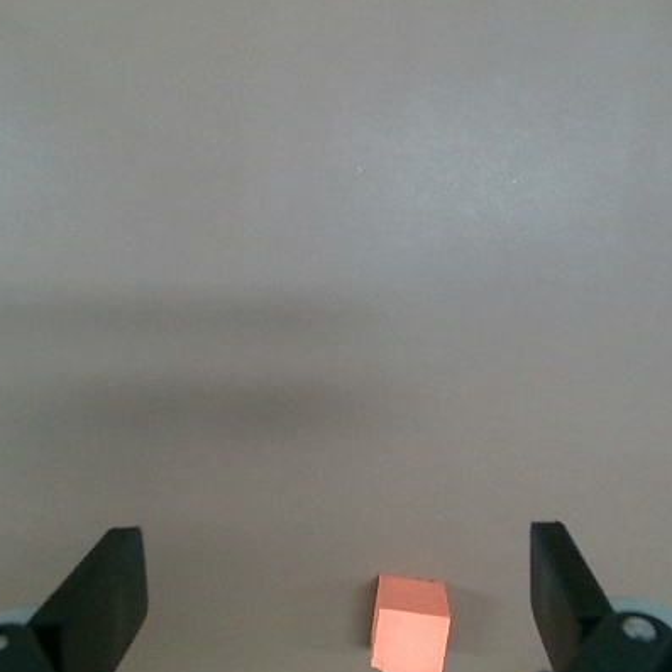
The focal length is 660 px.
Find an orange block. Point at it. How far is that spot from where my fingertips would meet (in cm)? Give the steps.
Where the fingertips would meet: at (340, 532), depth ≈ 16.4 cm
Orange block: at (410, 622), depth ≈ 56.0 cm
Forward = object depth - fingertip depth = 56.0 - 16.4 = 39.6 cm
Right of the fingertips ≈ 3.4 cm
Down from the fingertips ≈ 22.2 cm
Straight-line distance = √(forward² + right² + down²) = √(39.6² + 3.4² + 22.2²) = 45.5 cm
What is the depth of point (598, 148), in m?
0.574
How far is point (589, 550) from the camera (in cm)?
61.3
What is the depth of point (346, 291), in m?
0.584
